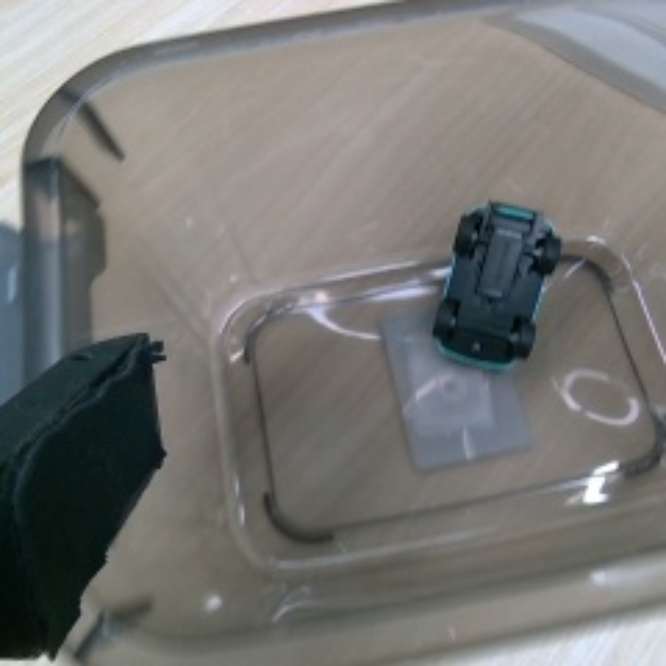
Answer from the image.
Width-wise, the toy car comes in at 4cm.
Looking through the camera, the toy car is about 25cm away.
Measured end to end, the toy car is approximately 7cm.
